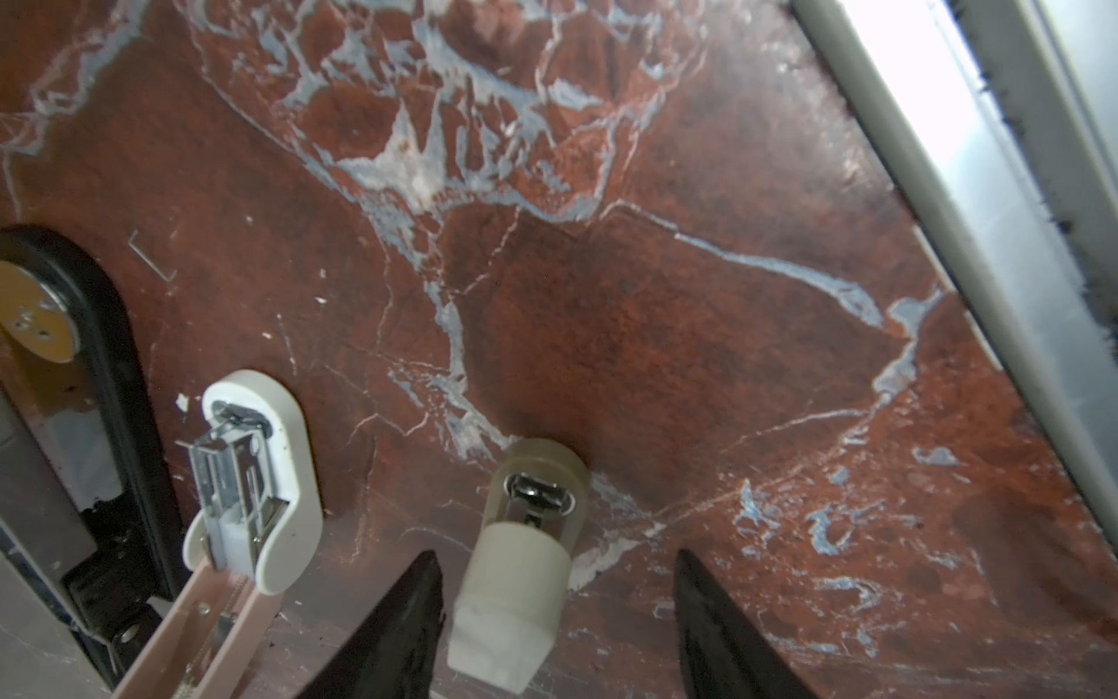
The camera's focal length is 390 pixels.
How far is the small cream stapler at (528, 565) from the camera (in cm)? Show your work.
Physical size ≈ 2.1 cm
Endpoints: (474, 549), (569, 577)
Size in the image = √((569 - 474)² + (577 - 549)²) = 99 px
Distance from the camera = focal length × physical size / size in the image = 390 × 2.1 / 99 = 8.3 cm
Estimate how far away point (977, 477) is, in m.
0.091
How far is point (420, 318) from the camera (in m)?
0.099
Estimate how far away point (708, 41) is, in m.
0.066
